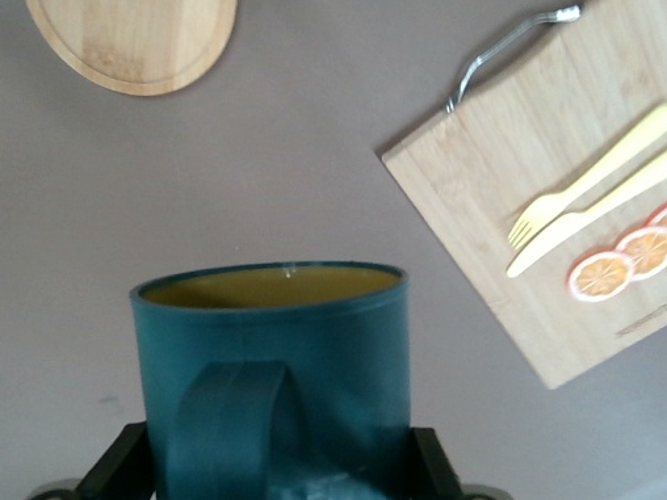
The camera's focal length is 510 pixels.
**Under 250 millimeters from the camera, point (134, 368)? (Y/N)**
N

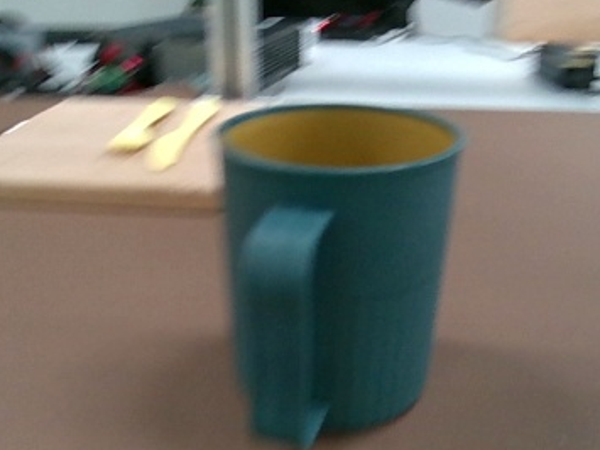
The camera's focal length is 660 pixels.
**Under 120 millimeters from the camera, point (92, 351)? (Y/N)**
N

